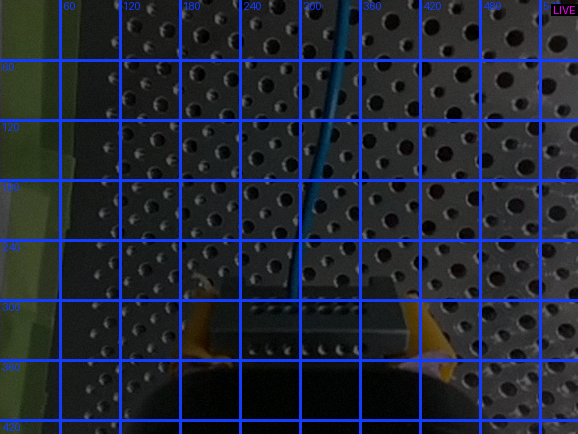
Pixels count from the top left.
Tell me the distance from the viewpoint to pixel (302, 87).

approximately 297 mm

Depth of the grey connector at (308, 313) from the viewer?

approximately 112 mm

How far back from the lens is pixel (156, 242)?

approximately 331 mm

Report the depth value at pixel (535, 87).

approximately 268 mm

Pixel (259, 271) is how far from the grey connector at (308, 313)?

approximately 208 mm

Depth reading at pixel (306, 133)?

approximately 298 mm

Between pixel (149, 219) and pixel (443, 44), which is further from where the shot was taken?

pixel (149, 219)

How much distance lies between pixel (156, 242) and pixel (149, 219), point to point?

approximately 15 mm

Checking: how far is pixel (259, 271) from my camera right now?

approximately 319 mm

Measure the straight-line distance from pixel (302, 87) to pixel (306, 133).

approximately 24 mm

